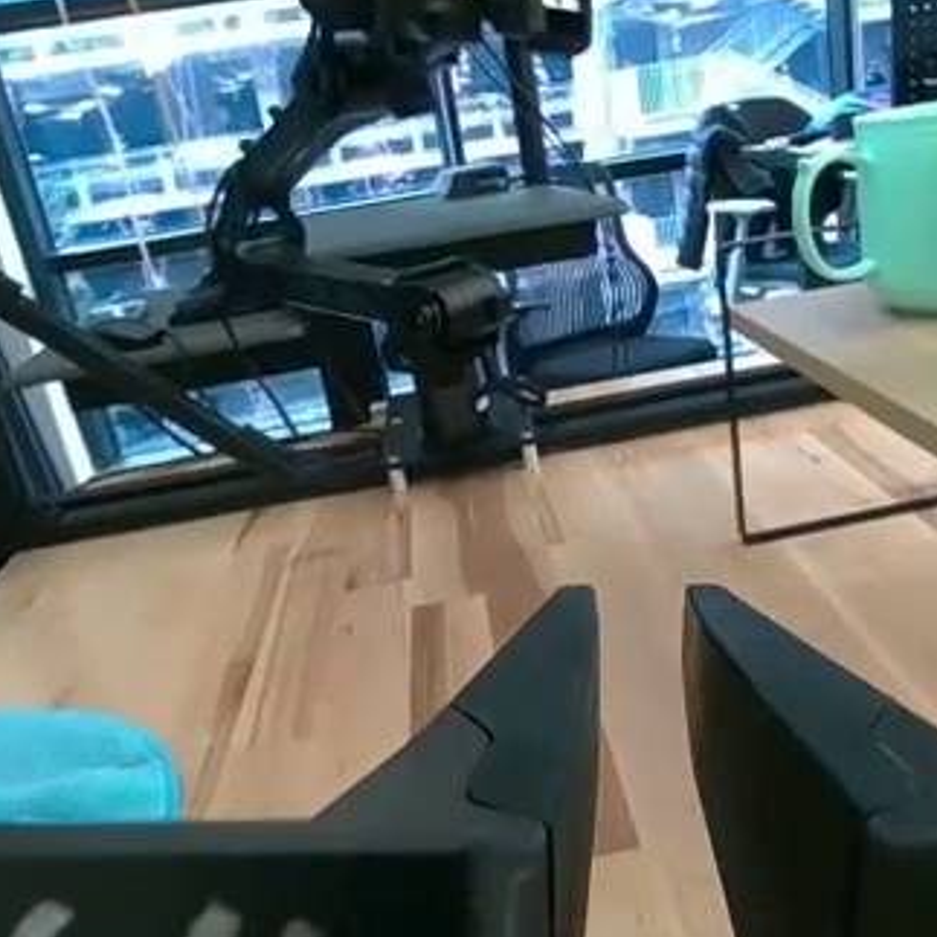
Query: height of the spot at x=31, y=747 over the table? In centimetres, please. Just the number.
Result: 2.0
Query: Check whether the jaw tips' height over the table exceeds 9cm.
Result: yes
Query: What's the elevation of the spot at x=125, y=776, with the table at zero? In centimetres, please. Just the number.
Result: 1.6
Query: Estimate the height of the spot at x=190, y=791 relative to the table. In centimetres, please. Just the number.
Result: 0.0
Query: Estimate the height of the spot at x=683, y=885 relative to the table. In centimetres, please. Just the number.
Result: 0.0
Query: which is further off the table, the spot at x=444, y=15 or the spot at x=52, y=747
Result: spot at x=444, y=15
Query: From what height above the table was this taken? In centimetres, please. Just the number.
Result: 26.7
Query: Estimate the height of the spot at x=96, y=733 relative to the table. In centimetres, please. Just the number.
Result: 1.7
